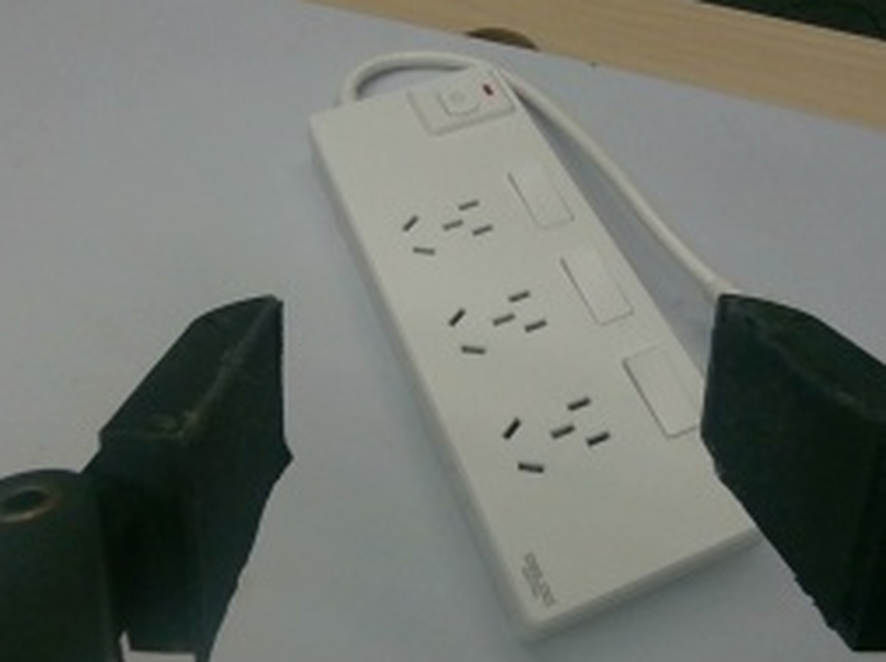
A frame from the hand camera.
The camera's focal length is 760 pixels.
<question>width of the power strip? Tell me briefly.</question>
<answer>8.3 cm, roughly.</answer>
<question>Could you estimate how far the power strip is from the camera? Tell me briefly.</question>
<answer>25.3 cm, roughly.</answer>
